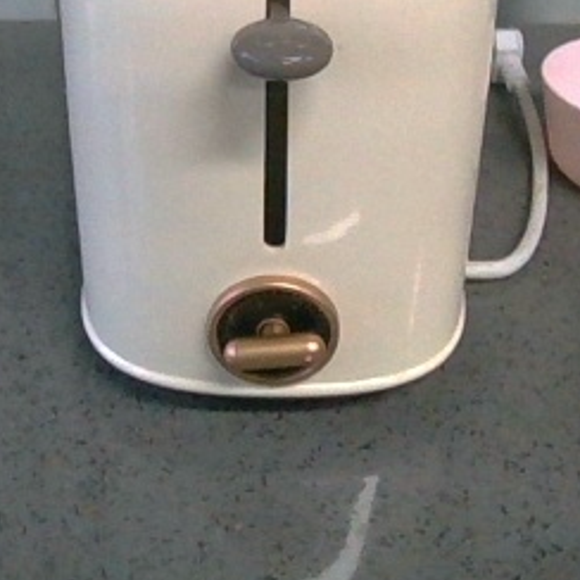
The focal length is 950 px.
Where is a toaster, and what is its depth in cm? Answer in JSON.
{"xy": [279, 36], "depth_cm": 22.0}
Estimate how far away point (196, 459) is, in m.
0.294
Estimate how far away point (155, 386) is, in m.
0.324
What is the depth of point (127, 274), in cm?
28.5
